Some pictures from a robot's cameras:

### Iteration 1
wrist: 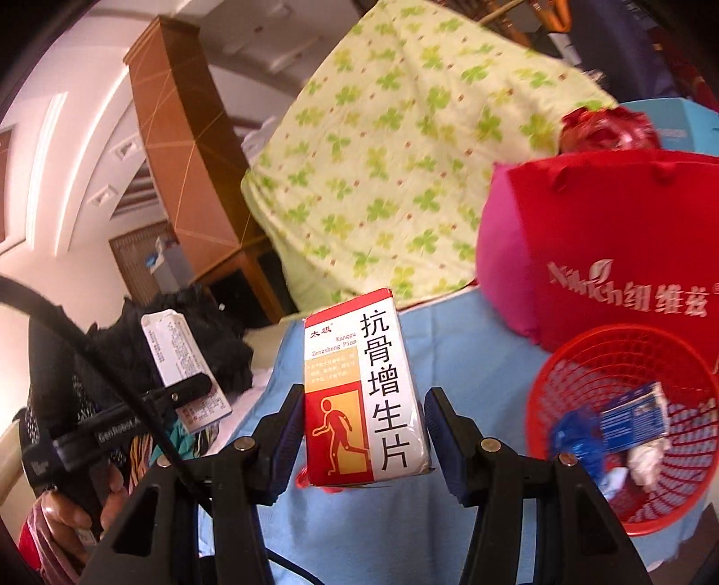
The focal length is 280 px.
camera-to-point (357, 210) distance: 106.5 cm
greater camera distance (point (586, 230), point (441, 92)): point (441, 92)

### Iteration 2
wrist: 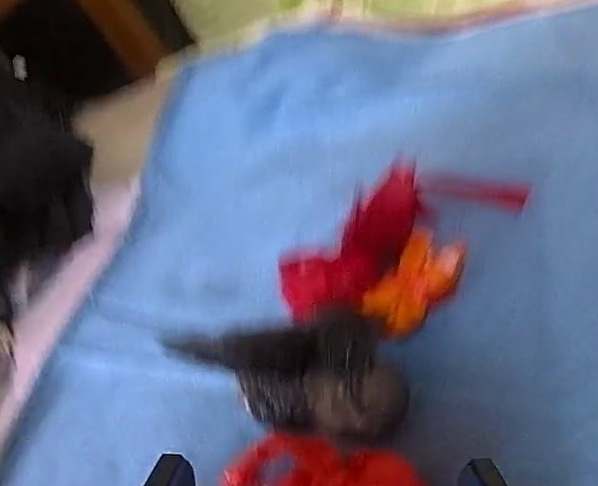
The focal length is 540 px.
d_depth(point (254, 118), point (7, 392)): 9.4 cm
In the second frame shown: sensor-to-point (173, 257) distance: 51.8 cm
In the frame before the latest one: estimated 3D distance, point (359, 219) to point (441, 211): 32.8 cm
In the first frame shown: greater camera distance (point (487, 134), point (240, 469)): point (487, 134)
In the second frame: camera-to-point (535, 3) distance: 59.2 cm
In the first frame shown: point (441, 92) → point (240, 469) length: 97.4 cm
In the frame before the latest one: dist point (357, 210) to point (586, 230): 94.6 cm
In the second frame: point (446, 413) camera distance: 24.7 cm
